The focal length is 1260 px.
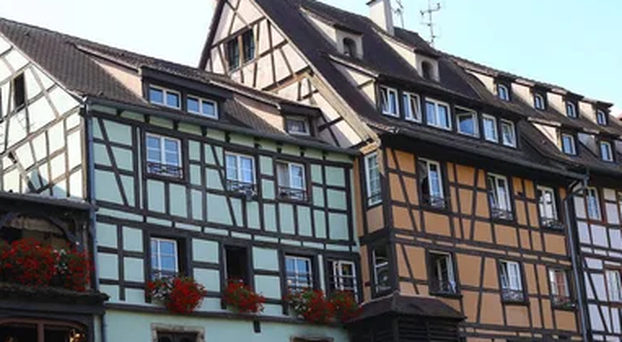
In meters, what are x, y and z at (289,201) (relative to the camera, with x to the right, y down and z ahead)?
(-0.52, 0.71, 29.51)

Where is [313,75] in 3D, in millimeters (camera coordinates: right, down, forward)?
(64, -2462, 32615)

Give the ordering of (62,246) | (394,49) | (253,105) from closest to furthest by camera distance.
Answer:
(62,246)
(253,105)
(394,49)

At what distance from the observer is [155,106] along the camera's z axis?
27.9 m

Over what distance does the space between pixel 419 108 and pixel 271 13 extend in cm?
497

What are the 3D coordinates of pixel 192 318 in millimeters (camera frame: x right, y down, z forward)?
(-2501, 3122, 26591)

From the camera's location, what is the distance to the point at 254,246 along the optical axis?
28392 mm

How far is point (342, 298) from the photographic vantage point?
29.0m

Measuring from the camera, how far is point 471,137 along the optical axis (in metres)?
34.1

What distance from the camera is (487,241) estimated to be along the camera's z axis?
3225 cm

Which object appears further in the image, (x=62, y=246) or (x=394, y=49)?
(x=394, y=49)

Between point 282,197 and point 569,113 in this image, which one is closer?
point 282,197

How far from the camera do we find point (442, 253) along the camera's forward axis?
102 feet

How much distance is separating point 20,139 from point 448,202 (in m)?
10.6

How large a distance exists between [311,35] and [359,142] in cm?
538

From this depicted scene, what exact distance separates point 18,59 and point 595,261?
16.8 metres

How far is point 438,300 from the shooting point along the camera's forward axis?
1178 inches

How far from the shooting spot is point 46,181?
2774 centimetres

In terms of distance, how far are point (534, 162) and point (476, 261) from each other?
4.48 meters

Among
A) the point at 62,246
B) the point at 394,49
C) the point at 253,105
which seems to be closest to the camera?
the point at 62,246

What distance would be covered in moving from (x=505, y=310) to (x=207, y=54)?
1169cm

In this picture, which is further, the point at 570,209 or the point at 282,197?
the point at 570,209

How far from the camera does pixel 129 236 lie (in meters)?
26.3
